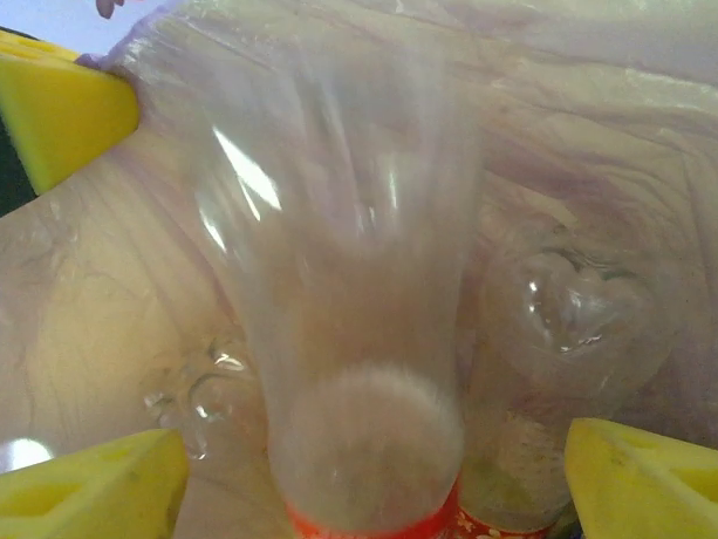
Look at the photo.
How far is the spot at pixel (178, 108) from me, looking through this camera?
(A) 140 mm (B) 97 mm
(A) 140 mm
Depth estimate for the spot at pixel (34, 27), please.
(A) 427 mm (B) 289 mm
(A) 427 mm
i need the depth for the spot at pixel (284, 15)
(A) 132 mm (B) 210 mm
(A) 132 mm
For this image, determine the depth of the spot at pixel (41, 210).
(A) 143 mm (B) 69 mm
(A) 143 mm
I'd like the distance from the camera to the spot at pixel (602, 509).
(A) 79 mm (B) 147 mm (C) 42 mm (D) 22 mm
(A) 79 mm
